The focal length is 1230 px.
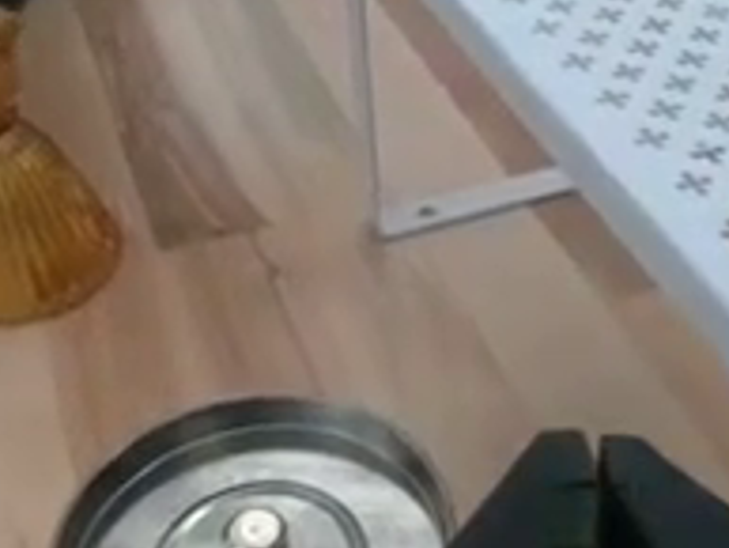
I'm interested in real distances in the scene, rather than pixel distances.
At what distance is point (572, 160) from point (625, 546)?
0.169 meters

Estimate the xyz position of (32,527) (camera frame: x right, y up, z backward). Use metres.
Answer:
(-0.090, -0.070, -0.351)

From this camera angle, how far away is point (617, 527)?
85mm

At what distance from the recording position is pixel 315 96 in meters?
0.516

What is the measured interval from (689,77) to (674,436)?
0.140m

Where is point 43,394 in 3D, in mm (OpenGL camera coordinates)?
(-97, -37, -391)

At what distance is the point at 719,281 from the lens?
0.205 metres

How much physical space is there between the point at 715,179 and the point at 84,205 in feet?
0.849

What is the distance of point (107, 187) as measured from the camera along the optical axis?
0.473 metres

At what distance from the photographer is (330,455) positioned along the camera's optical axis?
24.5cm

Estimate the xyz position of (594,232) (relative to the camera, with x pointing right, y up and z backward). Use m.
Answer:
(0.083, 0.015, -0.435)

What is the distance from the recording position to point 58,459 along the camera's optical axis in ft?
1.211

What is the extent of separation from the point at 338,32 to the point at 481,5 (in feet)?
0.912

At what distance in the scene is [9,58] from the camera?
1.283 feet

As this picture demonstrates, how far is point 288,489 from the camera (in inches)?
9.47

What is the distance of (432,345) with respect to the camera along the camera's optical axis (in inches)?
15.58

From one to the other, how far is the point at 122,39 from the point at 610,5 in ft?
1.070
